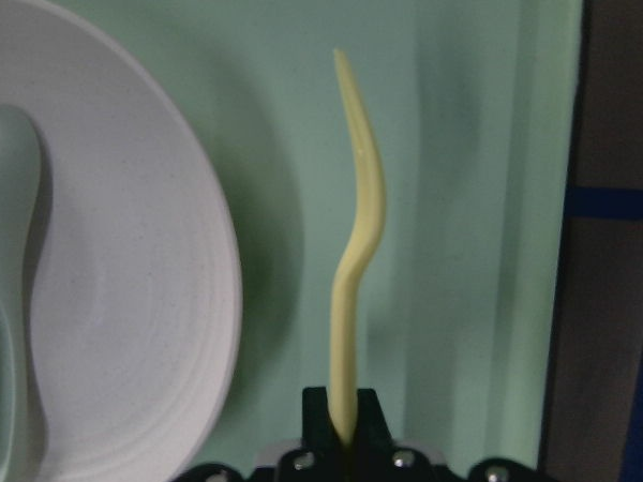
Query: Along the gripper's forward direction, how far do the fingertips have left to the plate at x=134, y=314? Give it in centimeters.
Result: 3.1
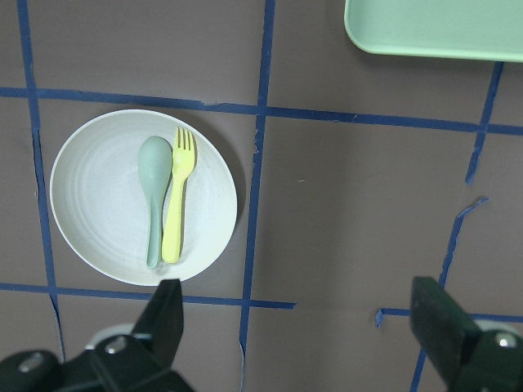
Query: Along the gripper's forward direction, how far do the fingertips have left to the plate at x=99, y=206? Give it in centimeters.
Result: 26.7
